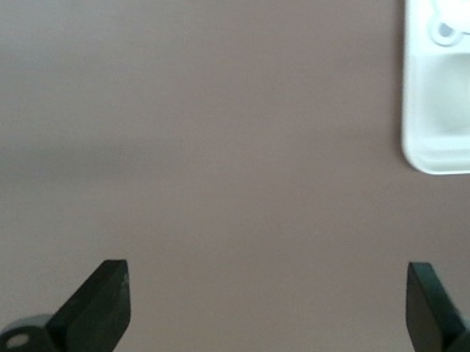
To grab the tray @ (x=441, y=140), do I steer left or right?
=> right
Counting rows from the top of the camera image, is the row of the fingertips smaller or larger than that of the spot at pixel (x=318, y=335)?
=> smaller
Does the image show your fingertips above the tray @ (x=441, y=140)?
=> no
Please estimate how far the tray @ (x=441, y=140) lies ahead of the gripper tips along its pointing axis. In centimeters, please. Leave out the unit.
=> 27.8
